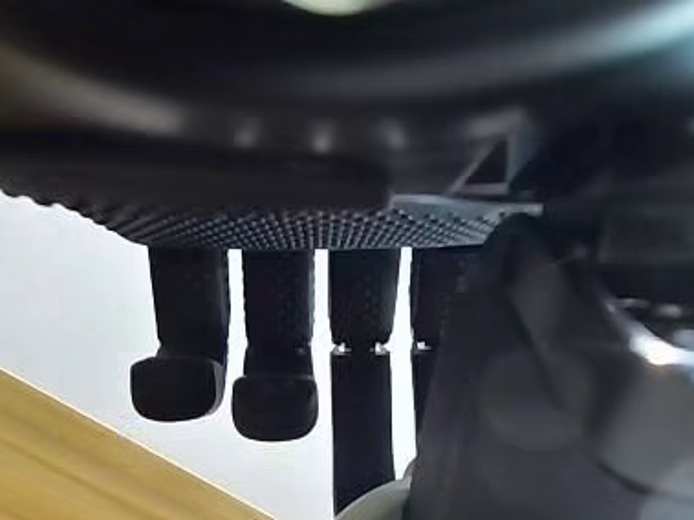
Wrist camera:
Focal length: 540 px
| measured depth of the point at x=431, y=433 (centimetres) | 6.1 |
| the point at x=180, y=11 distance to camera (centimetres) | 4.5 |
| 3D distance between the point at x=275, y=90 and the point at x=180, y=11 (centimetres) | 0.9 |
